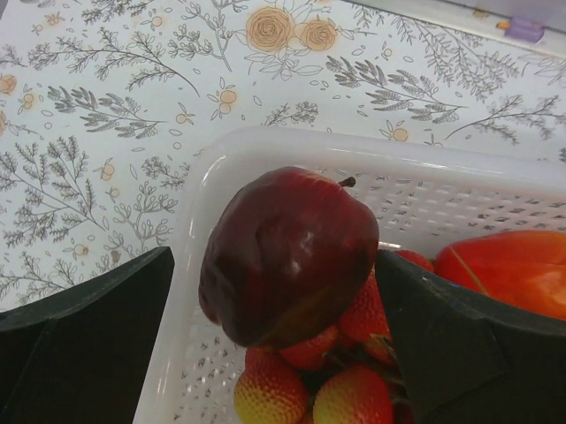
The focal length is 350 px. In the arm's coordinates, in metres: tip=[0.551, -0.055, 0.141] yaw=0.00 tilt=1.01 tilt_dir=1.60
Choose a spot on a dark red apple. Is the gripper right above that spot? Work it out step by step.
Dark red apple: at (292, 249)
Where the gripper would land: (272, 257)
Gap right in the picture ≈ 0.008 m
Gap up in the picture ≈ 0.002 m
Picture right, in the arm's axes = (cos(yaw), sin(yaw)) = (cos(0.00), sin(0.00)) = (1.000, 0.000)
Picture up, in the arm's axes = (-sin(yaw), cos(yaw)) = (0.000, 1.000)
Move = gap right × picture right + gap up × picture up = 0.008 × (1.000, 0.000) + 0.002 × (0.000, 1.000) = (0.008, 0.002) m
Target = tip + move = (0.551, -0.055) + (0.008, 0.002) = (0.559, -0.053) m
Distance to move = √(0.008² + 0.002²) = 0.008 m
Lined up (within 0.02 m)? 0.008 < 0.02, so yes
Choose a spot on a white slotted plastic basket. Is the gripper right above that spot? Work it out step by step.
White slotted plastic basket: at (433, 198)
Where the gripper would land: (272, 257)
Gap right in the picture ≈ 0.081 m
Gap up in the picture ≈ 0.030 m
Picture right, in the arm's axes = (cos(yaw), sin(yaw)) = (cos(0.00), sin(0.00)) = (1.000, 0.000)
Picture up, in the arm's axes = (-sin(yaw), cos(yaw)) = (0.000, 1.000)
Move = gap right × picture right + gap up × picture up = 0.081 × (1.000, 0.000) + 0.030 × (0.000, 1.000) = (0.081, 0.030) m
Target = tip + move = (0.551, -0.055) + (0.081, 0.030) = (0.632, -0.025) m
Distance to move = √(0.081² + 0.030²) = 0.086 m
Lined up (within 0.02 m)? 0.086 ≥ 0.02, so no
